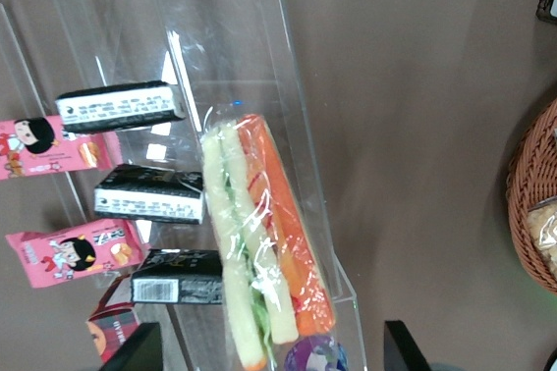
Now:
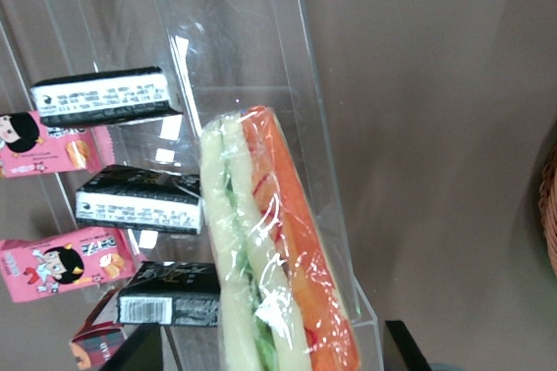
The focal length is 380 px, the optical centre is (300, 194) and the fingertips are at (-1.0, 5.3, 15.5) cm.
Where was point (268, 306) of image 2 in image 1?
[261, 278]
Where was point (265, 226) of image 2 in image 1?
[258, 215]
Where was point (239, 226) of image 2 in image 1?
[237, 215]
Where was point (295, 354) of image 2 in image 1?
[283, 315]
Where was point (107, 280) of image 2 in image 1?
[117, 267]
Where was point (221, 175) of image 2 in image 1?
[221, 174]
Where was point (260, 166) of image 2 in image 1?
[253, 166]
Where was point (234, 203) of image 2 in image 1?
[232, 197]
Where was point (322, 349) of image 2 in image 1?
[305, 312]
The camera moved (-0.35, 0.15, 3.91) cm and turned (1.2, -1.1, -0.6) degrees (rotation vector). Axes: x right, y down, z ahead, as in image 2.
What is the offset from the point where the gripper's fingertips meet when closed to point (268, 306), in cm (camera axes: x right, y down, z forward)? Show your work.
Match in image 1: (261, 278)
Lens distortion: small
Without the rotation = (261, 278) rotated by (-1.2, 1.1, 0.6) degrees = (267, 286)
Disparity in y = 286 - 306 = -20 px
Pixels from centre = 286 - 194 = 92 px
Depth = (focal length * move down - pixels from centre * move ahead) / disparity = (380 * 0.15 - 92 * 3.91) / (-20) = (57 - 359.72) / (-20) = -302.72 / (-20) = 15.1 cm
Right of the camera = (x - centre x) * depth / focal length = (268 - 300) * 15.1 / 380 = -1.3 cm
Down from the camera = (y - centre y) * depth / focal length = (306 - 194) * 15.1 / 380 = 4.5 cm
From the fingertips = (right, down, depth) - fingertips = (-1.3, 4.5, 15.1) - (-1.0, 5.3, 15.5) = (-0.3, -0.8, -0.4) cm
Would the fingertips close on that exact spot? yes
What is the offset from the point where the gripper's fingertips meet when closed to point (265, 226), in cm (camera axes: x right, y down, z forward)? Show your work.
Match in image 1: (258, 215)
Lens distortion: small
Without the rotation = (258, 215) rotated by (-1.2, 1.1, 0.6) degrees = (265, 223)
Disparity in y = 223 - 226 = -3 px, too small to triangulate
Depth by eye ~ 17.2 cm
Right of the camera = (x - centre x) * depth / focal length = (265 - 300) * 17.2 / 380 = -1.6 cm
Down from the camera = (y - centre y) * depth / focal length = (226 - 194) * 17.2 / 380 = 1.4 cm
From the fingertips = (right, down, depth) - fingertips = (-1.6, 1.4, 17.2) - (-1.0, 5.3, 15.5) = (-0.6, -3.9, 1.7) cm
Would the fingertips close on that exact spot? no
